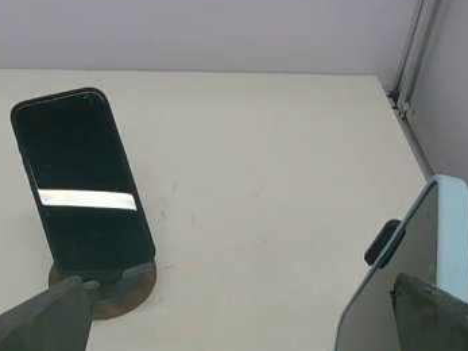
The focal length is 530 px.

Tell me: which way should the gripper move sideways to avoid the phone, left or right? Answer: right
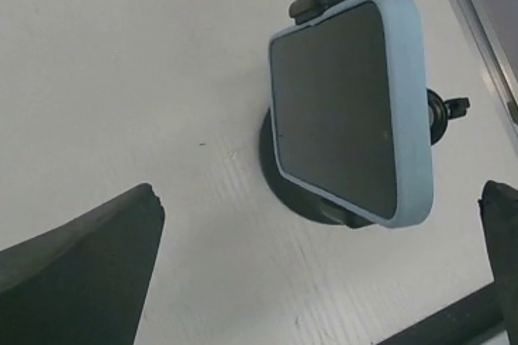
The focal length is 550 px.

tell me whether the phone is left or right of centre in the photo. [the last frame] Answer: right
